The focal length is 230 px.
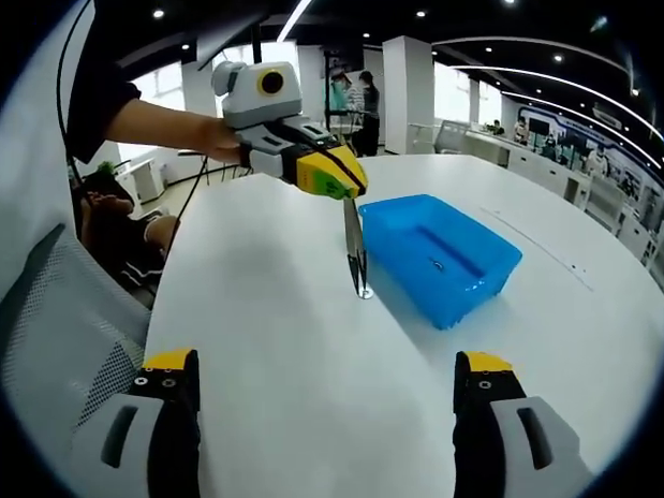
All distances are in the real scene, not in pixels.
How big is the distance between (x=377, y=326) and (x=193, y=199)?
1.772ft

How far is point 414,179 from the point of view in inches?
20.41

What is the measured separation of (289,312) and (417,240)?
0.192 m

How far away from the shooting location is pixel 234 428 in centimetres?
11.0

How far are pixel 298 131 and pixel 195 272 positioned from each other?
0.706 ft

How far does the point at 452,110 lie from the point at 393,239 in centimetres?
558.0

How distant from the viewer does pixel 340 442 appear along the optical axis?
10.6 centimetres

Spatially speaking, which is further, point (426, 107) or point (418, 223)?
point (426, 107)

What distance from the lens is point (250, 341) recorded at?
17.5cm

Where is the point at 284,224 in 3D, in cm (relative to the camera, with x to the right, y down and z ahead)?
(-7.3, -3.7, 34.4)

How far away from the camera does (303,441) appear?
107 mm

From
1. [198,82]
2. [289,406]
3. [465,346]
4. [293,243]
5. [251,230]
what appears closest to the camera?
[289,406]

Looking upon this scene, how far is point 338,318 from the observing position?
196 millimetres

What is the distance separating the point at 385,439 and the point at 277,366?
9.8 centimetres

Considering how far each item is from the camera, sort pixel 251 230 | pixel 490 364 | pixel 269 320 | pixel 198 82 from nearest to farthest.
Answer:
pixel 490 364 < pixel 269 320 < pixel 251 230 < pixel 198 82

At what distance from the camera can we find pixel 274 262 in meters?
0.268

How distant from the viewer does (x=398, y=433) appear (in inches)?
4.26

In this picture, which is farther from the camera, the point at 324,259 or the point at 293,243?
the point at 293,243

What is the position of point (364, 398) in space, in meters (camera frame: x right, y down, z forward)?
(0.023, 0.105, 0.133)

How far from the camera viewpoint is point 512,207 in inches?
15.44

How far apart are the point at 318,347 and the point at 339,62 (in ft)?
6.554

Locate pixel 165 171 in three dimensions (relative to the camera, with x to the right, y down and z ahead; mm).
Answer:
(-3154, -1497, 3276)

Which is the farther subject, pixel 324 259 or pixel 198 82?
pixel 198 82
